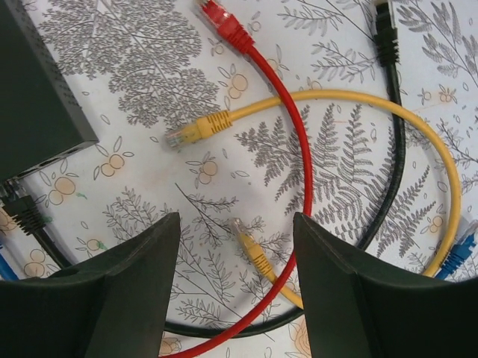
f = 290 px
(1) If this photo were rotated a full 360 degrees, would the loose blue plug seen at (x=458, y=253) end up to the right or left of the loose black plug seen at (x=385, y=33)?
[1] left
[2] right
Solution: 2
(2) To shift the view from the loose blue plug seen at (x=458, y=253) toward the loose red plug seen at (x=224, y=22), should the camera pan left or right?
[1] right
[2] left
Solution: 2
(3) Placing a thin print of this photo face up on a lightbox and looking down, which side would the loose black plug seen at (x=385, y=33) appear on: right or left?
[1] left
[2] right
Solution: 2
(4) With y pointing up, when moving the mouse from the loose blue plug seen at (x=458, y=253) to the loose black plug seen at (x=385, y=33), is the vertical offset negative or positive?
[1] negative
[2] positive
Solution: 2
